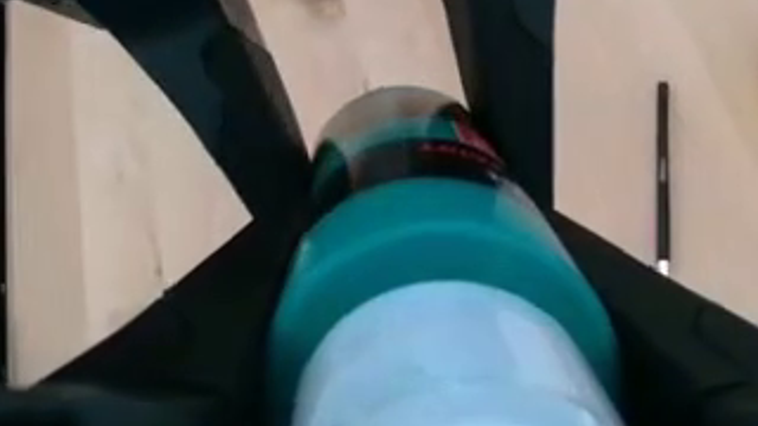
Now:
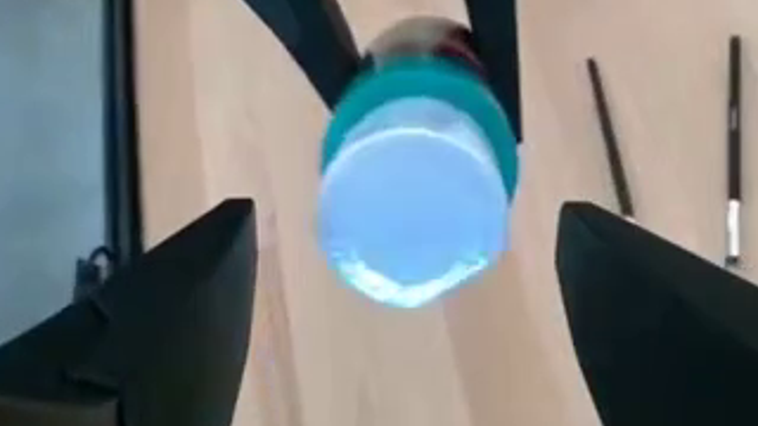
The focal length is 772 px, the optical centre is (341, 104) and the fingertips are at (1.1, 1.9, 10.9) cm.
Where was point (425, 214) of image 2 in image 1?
out of view
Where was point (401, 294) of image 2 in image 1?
out of view
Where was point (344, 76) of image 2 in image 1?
[291, 192]
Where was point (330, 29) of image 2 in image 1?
[264, 103]
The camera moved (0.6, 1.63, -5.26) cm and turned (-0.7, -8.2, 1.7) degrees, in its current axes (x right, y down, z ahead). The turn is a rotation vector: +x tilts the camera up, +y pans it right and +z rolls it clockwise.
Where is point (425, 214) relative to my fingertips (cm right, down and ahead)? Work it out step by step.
Same point in image 1: out of view, so can't triangulate
Estimated depth ≈ 10.6 cm
Right of the camera = (x - centre x) × depth / focal length = (425 - 341) × 10.6 / 772 = 1.2 cm
Down from the camera = (y - centre y) × depth / focal length = (214 - 104) × 10.6 / 772 = 1.5 cm
Offset = (right, down, depth) - fingertips = (1.2, 1.5, 10.6) - (1.1, 1.9, 10.9) = (0.1, -0.4, -0.3) cm
Between the fingers? yes
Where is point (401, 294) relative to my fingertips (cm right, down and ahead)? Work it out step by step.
Same point in image 1: out of view, so can't triangulate
Estimated depth ≈ 10.9 cm
Right of the camera = (x - centre x) × depth / focal length = (401 - 341) × 10.9 / 772 = 0.8 cm
Down from the camera = (y - centre y) × depth / focal length = (294 - 104) × 10.9 / 772 = 2.7 cm
Offset = (right, down, depth) - fingertips = (0.8, 2.7, 10.9) - (1.1, 1.9, 10.9) = (-0.3, 0.8, 0.0) cm
Between the fingers? yes
